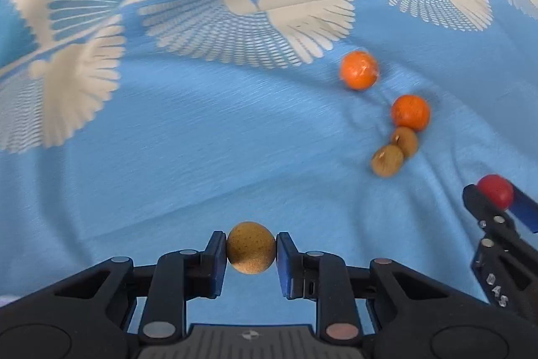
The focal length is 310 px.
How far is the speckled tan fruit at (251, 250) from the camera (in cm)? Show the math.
Real span ≈ 2.5 cm
Opposite edges: (251, 222), (251, 274)
Span in pixels = 274 - 222 = 52 px
Distance from the camera = focal length · real span / span in pixels = 310 · 2.5 / 52 = 14.9 cm
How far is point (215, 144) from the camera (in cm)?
26.8
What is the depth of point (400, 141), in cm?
24.4
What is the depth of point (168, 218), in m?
0.241
